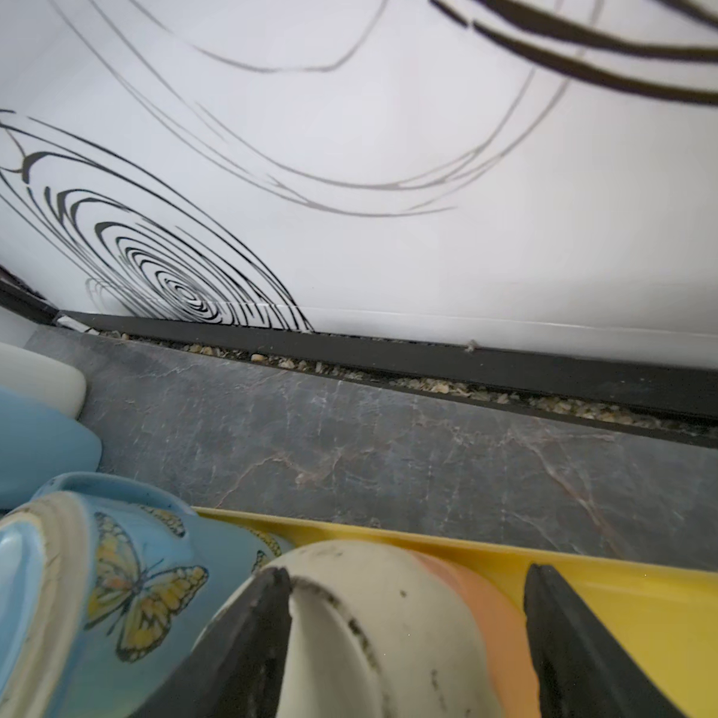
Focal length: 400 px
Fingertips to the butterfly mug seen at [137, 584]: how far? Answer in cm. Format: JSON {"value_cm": 8.8}
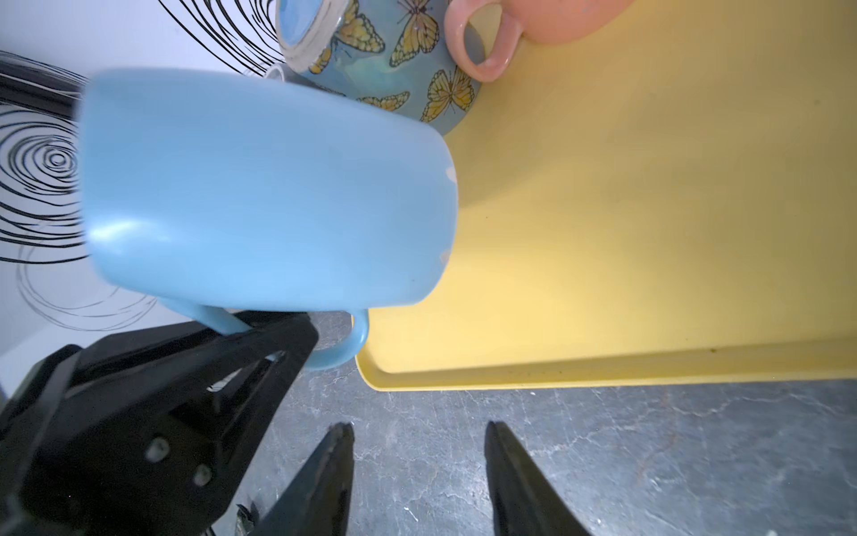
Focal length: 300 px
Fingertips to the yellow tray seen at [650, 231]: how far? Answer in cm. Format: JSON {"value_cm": 13.9}
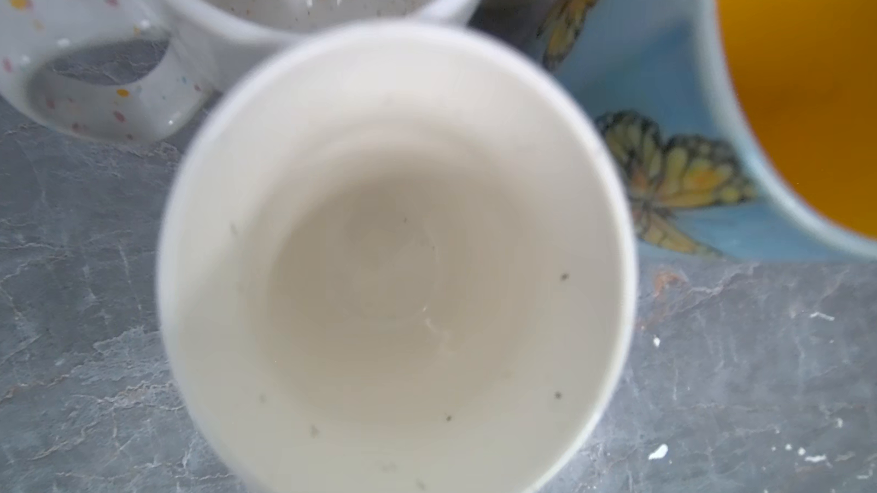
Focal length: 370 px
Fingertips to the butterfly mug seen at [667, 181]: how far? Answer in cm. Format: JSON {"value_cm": 8.8}
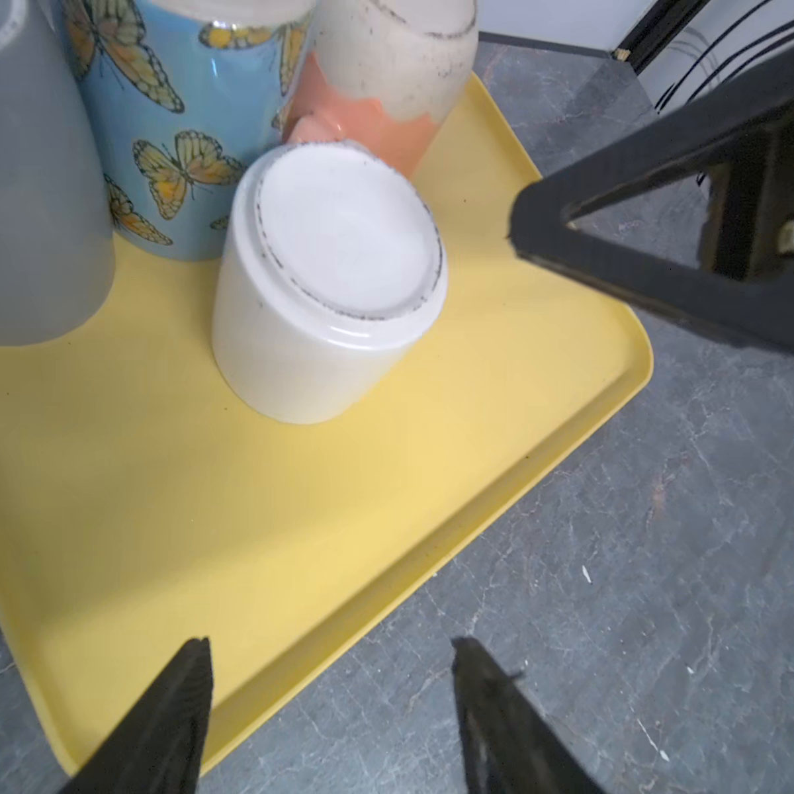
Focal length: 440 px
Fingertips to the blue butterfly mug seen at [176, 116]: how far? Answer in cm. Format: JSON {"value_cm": 15.8}
